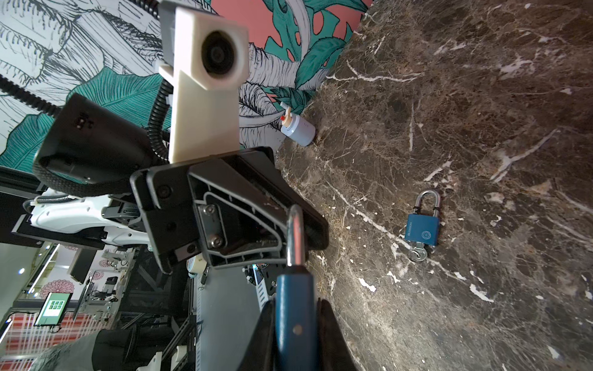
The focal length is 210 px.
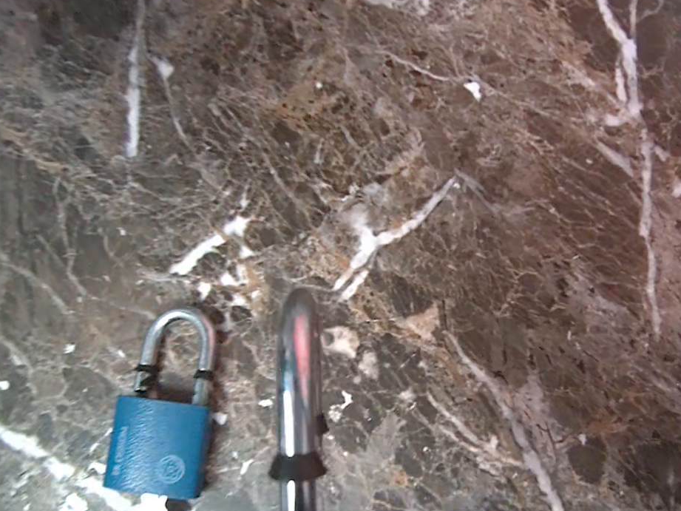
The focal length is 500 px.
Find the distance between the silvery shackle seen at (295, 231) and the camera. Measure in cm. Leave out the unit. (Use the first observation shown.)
8
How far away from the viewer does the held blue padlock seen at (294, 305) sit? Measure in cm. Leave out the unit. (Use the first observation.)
7
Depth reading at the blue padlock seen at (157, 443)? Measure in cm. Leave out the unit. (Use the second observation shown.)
19
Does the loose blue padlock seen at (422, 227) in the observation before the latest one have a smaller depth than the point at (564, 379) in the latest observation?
no
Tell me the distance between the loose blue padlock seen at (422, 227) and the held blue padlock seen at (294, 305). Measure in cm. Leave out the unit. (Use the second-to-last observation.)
27
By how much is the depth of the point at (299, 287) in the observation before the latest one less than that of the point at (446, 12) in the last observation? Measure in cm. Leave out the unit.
18
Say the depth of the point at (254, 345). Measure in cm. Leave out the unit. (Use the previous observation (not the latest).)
6
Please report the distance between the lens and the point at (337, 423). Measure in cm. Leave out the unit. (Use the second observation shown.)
20
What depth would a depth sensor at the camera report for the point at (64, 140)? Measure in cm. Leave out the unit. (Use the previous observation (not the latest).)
14
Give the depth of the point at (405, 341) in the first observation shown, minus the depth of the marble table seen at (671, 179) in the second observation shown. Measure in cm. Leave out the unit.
5
